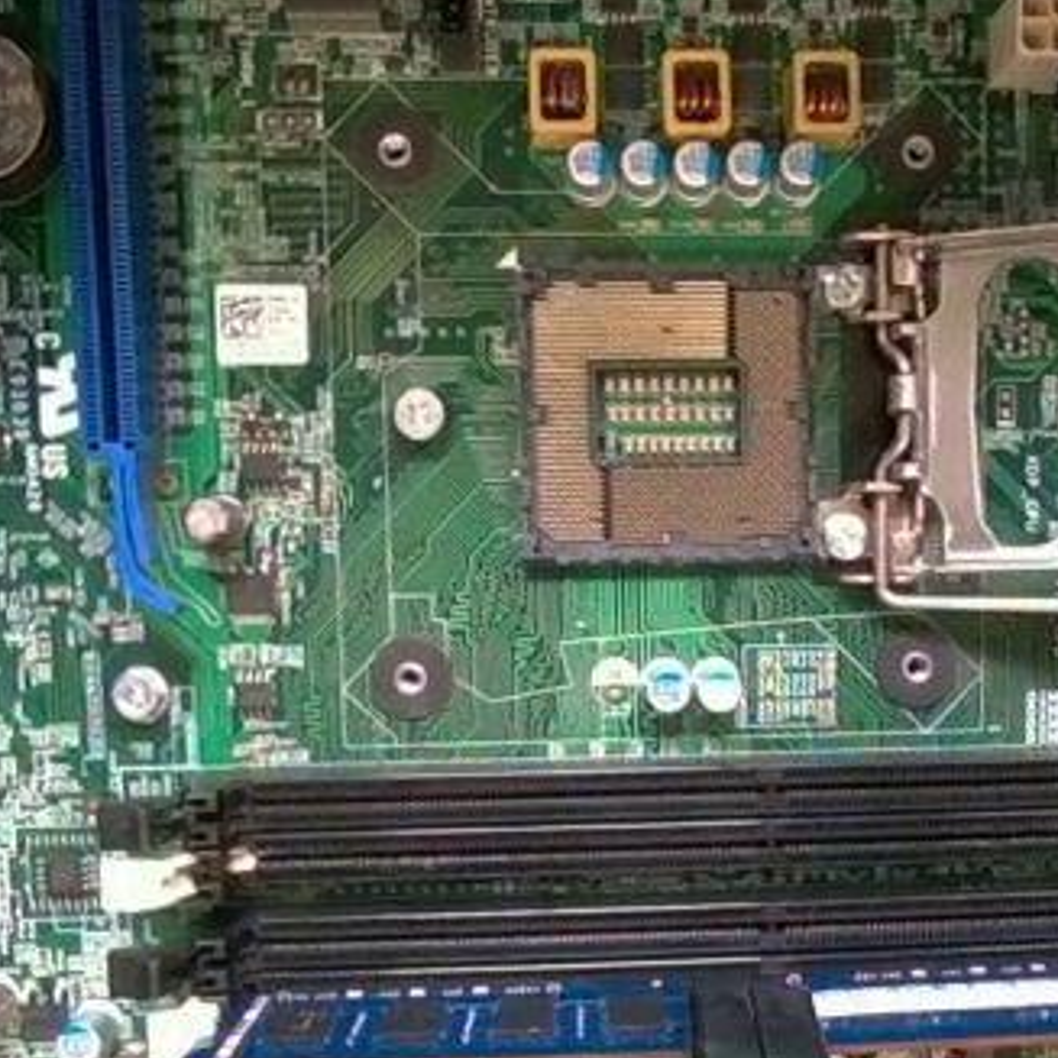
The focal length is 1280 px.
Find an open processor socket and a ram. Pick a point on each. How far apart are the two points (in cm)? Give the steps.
Open processor socket: at (664, 412), depth: about 18.6 cm
Ram: at (461, 1017), depth: about 17.7 cm
Offset across the image: about 9.0 cm
Depth offset = 18.6 - 17.7 = 0.9 cm
Total distance = sqrt(offset across the image^2 + depth offset^2) = sqrt(9.0^2 + 0.9^2) = 9.0 cm
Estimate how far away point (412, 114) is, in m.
0.181
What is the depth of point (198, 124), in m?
0.179
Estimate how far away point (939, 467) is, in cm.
18.4
